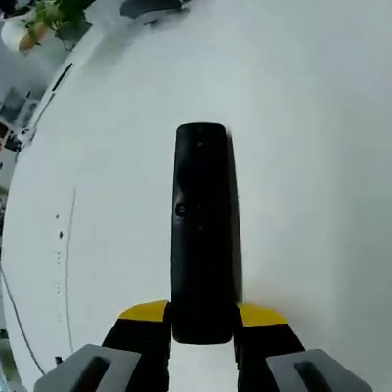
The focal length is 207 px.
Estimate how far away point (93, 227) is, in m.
0.205
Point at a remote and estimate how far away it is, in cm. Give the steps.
Pixel: (201, 227)
Edge pixels: (172, 233), (230, 233)
Size in pixels = 230 - 172 = 58 px
Real size ≈ 3.6 cm
Distance from the camera = focal length · real size / size in pixels = 207 · 3.6 / 58 = 12.8 cm
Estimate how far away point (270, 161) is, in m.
0.140
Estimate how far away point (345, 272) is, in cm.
10.1
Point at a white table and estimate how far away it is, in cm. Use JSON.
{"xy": [351, 144], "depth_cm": 11.6}
